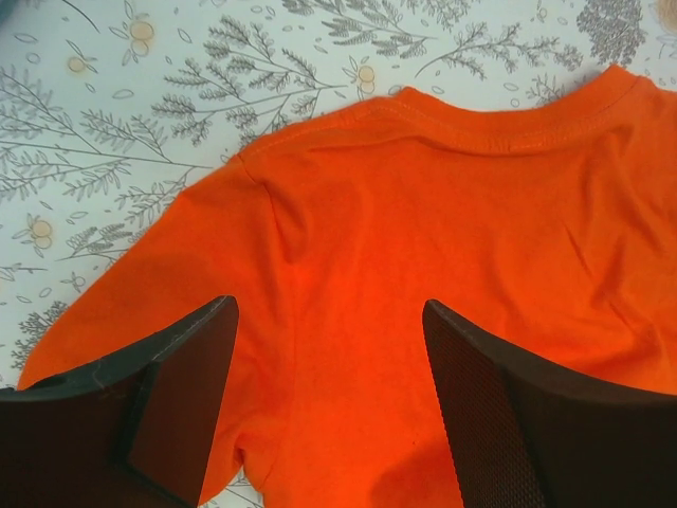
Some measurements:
(1) Say whether the orange cloth located at column 530, row 219 is less than 40 cm from the pincer tips.
Solution: yes
